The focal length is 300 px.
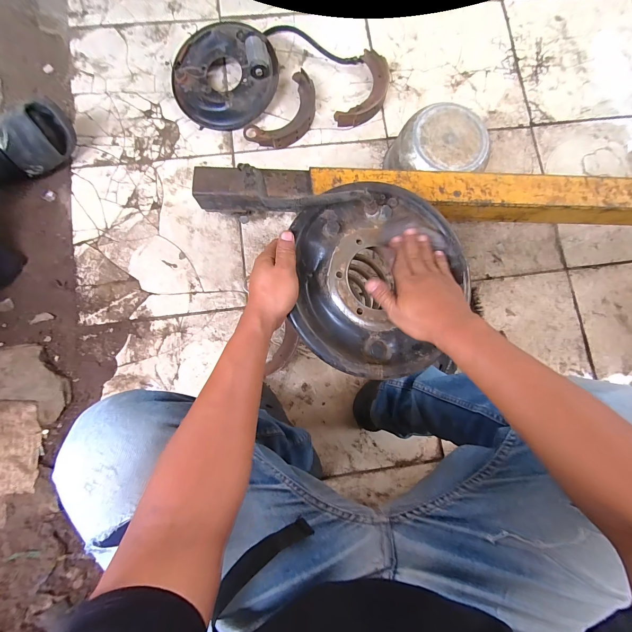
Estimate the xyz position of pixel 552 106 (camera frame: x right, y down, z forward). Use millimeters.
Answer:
(637, -563, 801)

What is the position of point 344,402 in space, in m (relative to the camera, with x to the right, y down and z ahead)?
(0.066, 0.199, 0.684)

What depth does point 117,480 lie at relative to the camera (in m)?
0.264

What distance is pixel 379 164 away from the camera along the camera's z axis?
75.8 centimetres

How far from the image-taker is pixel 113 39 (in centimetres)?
76.7

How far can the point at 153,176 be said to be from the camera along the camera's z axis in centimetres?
74.2

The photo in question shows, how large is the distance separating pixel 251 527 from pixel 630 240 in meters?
1.051

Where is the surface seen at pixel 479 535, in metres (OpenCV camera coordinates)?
(0.171, 0.230, 0.312)

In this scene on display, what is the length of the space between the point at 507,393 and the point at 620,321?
0.724 metres

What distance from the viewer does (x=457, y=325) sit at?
0.321 meters

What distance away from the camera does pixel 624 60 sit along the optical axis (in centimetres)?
80.9

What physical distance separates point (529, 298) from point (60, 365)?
3.667ft

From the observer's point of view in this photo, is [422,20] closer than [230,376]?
No

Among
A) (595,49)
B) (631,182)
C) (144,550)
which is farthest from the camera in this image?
(595,49)

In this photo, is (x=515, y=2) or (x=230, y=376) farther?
(x=515, y=2)

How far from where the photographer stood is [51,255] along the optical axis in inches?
27.78

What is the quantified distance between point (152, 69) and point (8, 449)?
95.3 cm

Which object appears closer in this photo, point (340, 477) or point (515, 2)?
point (340, 477)

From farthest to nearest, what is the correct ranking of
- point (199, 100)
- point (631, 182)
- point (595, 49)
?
point (595, 49), point (199, 100), point (631, 182)

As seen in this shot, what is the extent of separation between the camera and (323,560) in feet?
1.045

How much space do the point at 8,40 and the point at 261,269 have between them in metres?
1.032

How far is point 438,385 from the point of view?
501 mm

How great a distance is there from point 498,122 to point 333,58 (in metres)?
0.465
